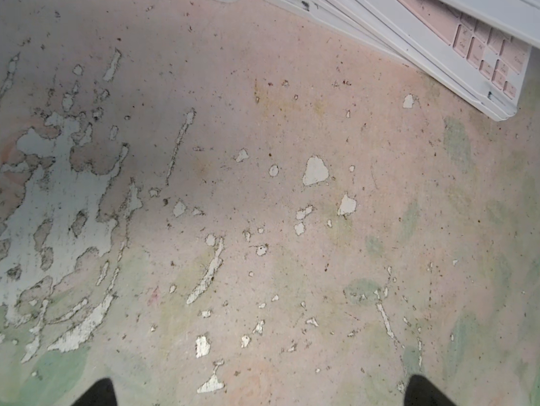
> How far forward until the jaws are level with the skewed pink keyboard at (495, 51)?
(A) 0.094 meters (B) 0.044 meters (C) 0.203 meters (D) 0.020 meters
C
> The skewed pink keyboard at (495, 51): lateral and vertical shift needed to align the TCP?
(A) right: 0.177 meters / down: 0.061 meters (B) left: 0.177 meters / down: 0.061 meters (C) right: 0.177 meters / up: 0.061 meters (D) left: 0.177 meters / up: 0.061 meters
C
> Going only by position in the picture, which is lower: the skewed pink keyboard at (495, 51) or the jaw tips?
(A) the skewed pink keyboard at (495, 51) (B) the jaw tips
B
